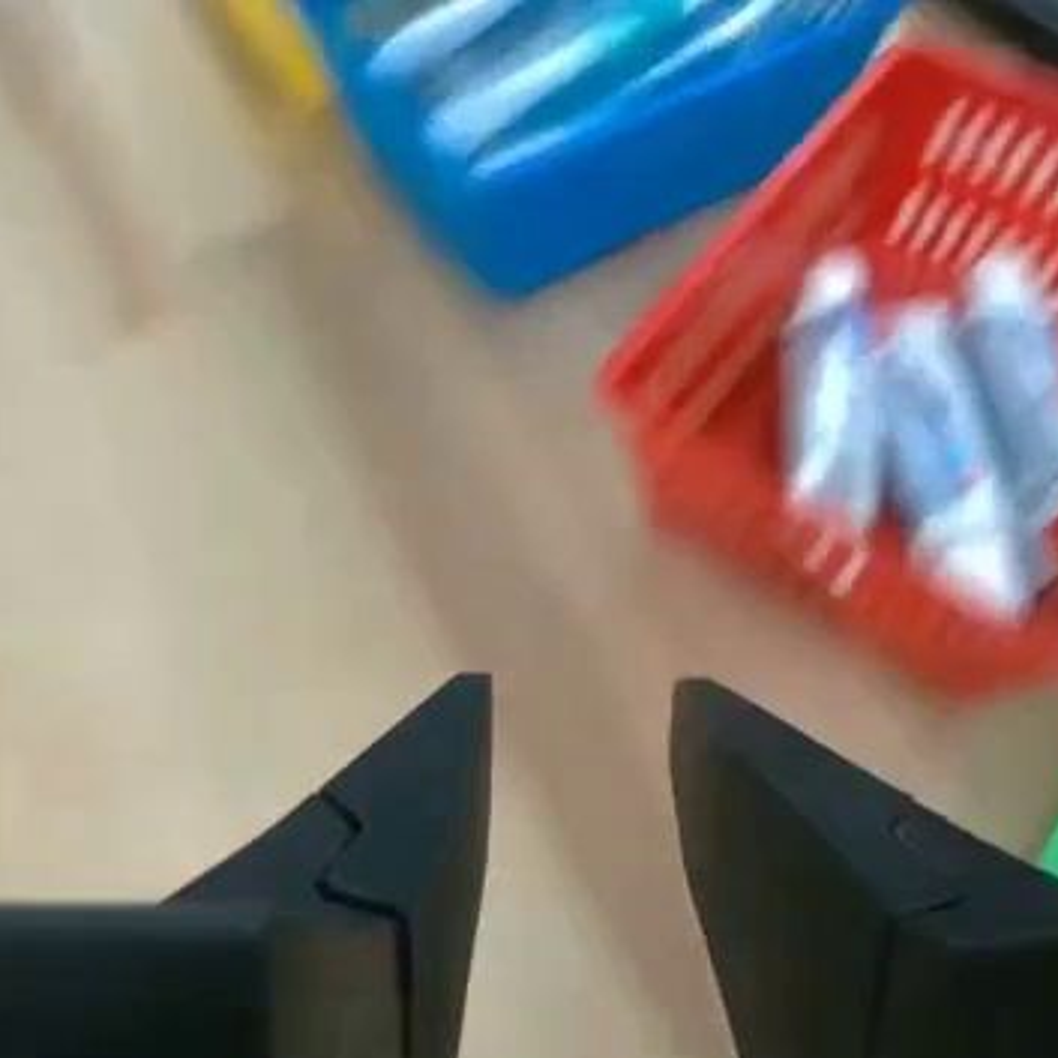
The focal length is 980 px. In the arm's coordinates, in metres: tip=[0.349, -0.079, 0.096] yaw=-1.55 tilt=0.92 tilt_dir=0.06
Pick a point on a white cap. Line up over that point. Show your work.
White cap: at (837, 274)
Spot straight below the gripper: (583, 914)
Gap right in the picture ≈ 0.072 m
Gap up in the picture ≈ 0.155 m
Picture right, in the arm's axes = (cos(yaw), sin(yaw)) = (cos(-1.55), sin(-1.55)) = (0.021, -1.000)
Picture up, in the arm's axes = (-sin(yaw), cos(yaw)) = (1.000, 0.021)
Move = gap right · picture right + gap up · picture up = 0.072 · (0.021, -1.000) + 0.155 · (1.000, 0.021) = (0.157, -0.069) m
Goal = tip + move = (0.349, -0.079) + (0.157, -0.069) = (0.506, -0.148) m
Length of the move = √(0.157² + (-0.069)²) = 0.171 m
Lined up already (within 0.02 m)? 0.171 ≥ 0.02, so no
